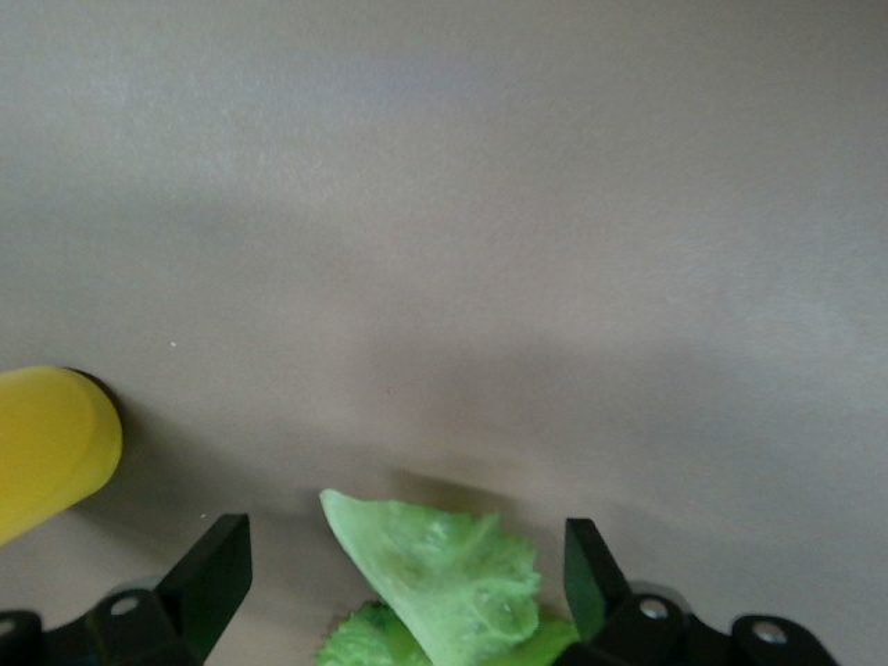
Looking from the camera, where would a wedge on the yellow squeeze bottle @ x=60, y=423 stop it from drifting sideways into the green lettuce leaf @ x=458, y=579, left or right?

right

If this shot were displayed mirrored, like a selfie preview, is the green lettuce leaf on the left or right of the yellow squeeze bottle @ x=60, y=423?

left

